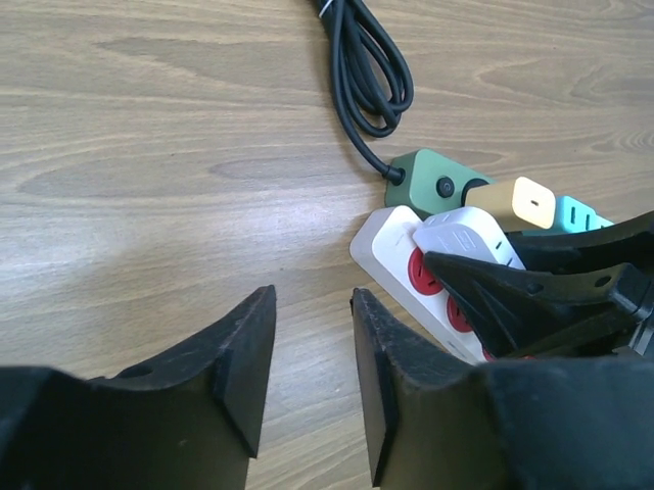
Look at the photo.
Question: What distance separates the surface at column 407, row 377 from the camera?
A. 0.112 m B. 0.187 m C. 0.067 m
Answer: C

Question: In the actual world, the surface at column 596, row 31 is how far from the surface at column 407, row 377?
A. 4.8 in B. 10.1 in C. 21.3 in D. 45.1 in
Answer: C

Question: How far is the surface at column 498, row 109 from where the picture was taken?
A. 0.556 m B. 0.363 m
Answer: B

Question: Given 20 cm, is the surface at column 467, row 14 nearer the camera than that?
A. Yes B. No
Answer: B

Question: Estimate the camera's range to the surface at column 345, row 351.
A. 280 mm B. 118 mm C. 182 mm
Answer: A

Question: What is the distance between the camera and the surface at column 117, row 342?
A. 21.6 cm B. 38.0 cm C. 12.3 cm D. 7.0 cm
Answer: A

